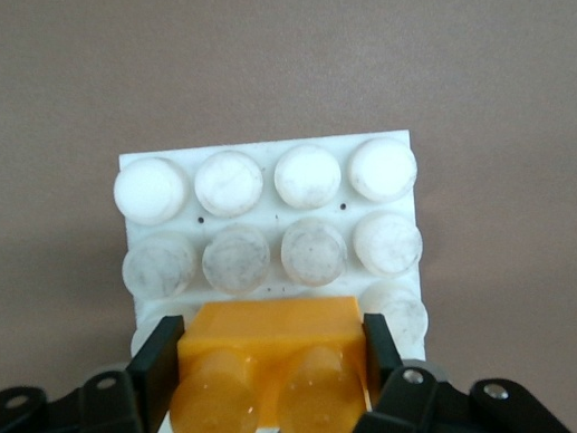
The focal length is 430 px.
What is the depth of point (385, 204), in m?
0.182
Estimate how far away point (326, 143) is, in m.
0.185
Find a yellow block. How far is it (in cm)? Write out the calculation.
Location: (279, 363)
Edge pixels: (180, 364), (364, 364)
Size in the image = 364 - 180 = 184 px
True size ≈ 5.8 cm
Depth = focal length * true size / size in the image = 430 * 5.8 / 184 = 13.6 cm
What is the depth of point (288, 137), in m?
0.195
